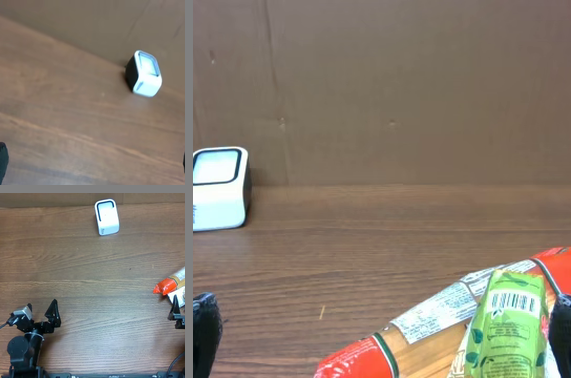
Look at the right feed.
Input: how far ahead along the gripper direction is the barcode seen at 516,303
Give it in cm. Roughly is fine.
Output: Around 11 cm forward.
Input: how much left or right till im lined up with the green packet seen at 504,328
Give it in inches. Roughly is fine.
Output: 3 in right to line up with the green packet seen at 504,328.
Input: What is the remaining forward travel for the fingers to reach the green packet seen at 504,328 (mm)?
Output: Around 91 mm to go.
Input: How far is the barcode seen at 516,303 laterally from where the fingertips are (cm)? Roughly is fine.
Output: I'd say 9 cm right.
